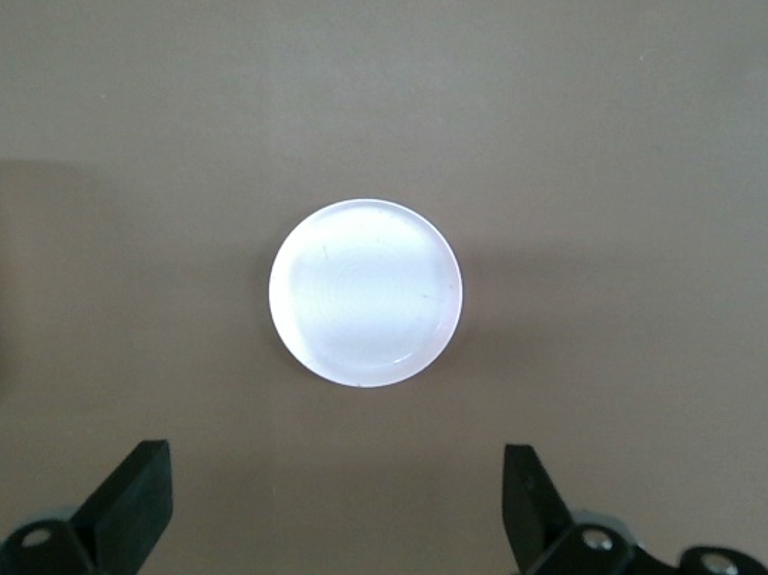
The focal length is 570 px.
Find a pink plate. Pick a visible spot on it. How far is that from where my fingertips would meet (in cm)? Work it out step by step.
Where the fingertips would meet: pixel (343, 457), depth ≈ 16.4 cm
Pink plate: pixel (367, 294), depth ≈ 56.1 cm
Ahead = object depth - fingertip depth = 56.1 - 16.4 = 39.7 cm
Right of the fingertips ≈ -0.2 cm
Down from the fingertips ≈ -1.7 cm
Total distance = sqrt(ahead^2 + right^2 + down^2) = sqrt(39.7^2 + (-0.2)^2 + (-1.7)^2) = 39.7 cm
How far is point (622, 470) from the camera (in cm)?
59.0
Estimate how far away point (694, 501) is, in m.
0.595
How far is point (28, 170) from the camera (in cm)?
54.4
